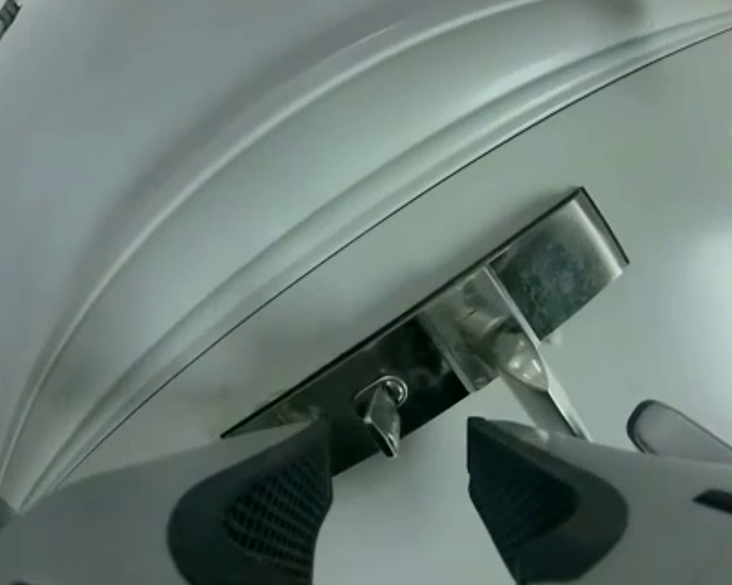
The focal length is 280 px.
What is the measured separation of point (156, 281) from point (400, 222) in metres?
0.186

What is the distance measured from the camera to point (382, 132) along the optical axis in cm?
16.7

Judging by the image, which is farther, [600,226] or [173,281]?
[173,281]

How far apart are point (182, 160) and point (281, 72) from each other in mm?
104

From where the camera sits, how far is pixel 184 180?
0.583 feet

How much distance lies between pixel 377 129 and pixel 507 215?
0.342 feet

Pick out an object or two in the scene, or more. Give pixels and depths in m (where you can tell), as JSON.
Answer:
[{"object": "lever handle", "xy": [521, 365]}, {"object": "metal lock plate", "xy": [536, 270], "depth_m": 0.157}, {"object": "small silver key", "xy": [386, 413]}]

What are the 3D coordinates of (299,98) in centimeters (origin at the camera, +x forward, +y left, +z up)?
(16.2, 4.6, 12.9)

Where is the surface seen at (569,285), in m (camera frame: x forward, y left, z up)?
(0.154, -0.133, 0.005)

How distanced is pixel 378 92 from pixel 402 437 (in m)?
0.233

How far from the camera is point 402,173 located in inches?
6.88

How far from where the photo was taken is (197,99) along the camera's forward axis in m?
0.199

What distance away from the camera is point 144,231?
18.4 cm

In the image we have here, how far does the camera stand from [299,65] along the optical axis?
0.594ft

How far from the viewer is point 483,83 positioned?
0.521 feet

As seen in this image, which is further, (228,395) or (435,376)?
(228,395)

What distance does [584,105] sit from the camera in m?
0.159
